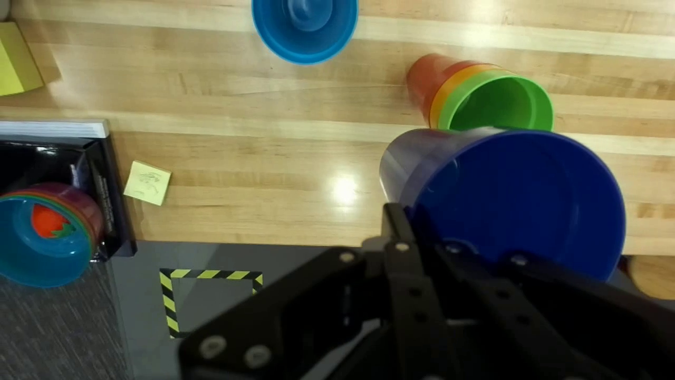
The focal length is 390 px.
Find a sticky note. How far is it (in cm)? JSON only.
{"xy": [148, 182], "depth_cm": 53.4}
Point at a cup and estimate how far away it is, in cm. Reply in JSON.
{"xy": [511, 190], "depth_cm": 21.4}
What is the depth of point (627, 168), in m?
0.575
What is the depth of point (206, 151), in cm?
53.0
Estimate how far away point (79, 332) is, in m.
1.949
